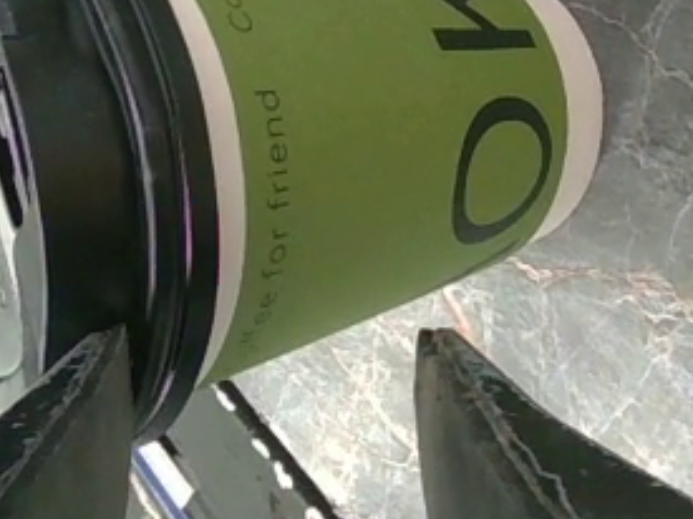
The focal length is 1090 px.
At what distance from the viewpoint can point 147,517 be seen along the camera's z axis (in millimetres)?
398

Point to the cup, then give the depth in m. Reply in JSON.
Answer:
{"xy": [359, 162], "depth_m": 0.164}

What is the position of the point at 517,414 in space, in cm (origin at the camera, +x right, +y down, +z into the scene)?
(1.7, 1.5, 11.0)

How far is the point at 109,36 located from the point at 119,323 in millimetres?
38

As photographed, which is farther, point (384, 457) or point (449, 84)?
point (384, 457)

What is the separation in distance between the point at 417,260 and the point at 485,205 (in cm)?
1.8

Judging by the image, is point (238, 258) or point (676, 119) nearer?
point (238, 258)

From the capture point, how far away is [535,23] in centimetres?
20.4

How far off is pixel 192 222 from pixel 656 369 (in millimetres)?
116

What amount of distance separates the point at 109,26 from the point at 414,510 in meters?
0.180

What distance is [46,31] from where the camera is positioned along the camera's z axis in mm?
138

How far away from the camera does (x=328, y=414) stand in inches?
12.08

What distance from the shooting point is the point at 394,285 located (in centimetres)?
18.1

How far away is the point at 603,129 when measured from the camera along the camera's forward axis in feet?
0.714

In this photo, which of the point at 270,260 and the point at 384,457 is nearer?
the point at 270,260

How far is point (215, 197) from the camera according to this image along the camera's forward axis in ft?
0.472

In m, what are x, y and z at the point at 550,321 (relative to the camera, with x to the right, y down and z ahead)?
(0.044, 0.013, 0.238)

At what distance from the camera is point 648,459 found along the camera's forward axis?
0.224 metres
